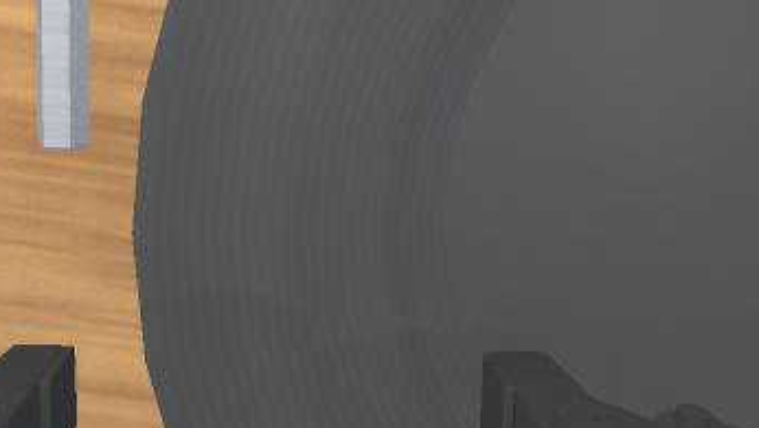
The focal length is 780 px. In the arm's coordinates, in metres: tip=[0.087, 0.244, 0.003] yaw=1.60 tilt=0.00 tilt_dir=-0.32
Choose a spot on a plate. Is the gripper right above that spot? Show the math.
Plate: at (591, 66)
Going straight down, the gripper lands at: (278, 387)
Error right in the picture: about 0.055 m
Error up in the picture: about 0.056 m
Picture right, in the arm's axes = (cos(yaw), sin(yaw)) = (cos(1.60), sin(1.60)) = (-0.029, 1.000)
Picture up, in the arm's axes = (-sin(yaw), cos(yaw)) = (-1.000, -0.029)
Move = error right * picture right + error up * picture up = 0.055 * (-0.029, 1.000) + 0.056 * (-1.000, -0.029) = (-0.058, 0.053) m
New position = tip + move = (0.087, 0.244) + (-0.058, 0.053) = (0.029, 0.297) m
Distance to move = sqrt((-0.058)^2 + 0.053^2) = 0.079 m
Lined up (within 0.02 m)? 0.079 >= 0.02, so no
